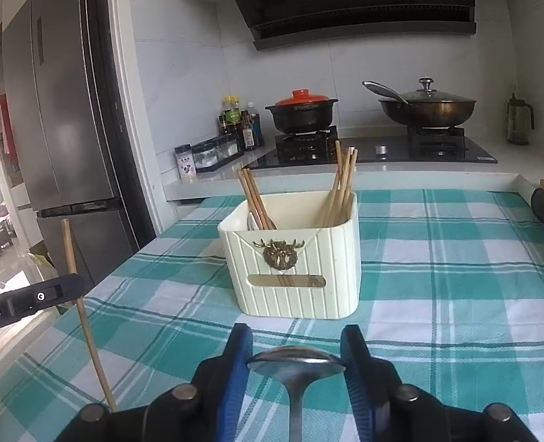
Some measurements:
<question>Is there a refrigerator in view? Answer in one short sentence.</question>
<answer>Yes, there is a refrigerator on the left.</answer>
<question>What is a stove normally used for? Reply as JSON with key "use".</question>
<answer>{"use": "cooking food"}</answer>
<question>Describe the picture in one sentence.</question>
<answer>A gripper holds a metal utensil over a teal checked tablecloth, with a white holder of wooden sticks in front and a kitchen stove with cookware behind.</answer>
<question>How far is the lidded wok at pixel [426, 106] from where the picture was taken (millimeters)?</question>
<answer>777 millimetres</answer>
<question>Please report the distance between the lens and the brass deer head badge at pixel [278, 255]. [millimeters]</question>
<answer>353 millimetres</answer>
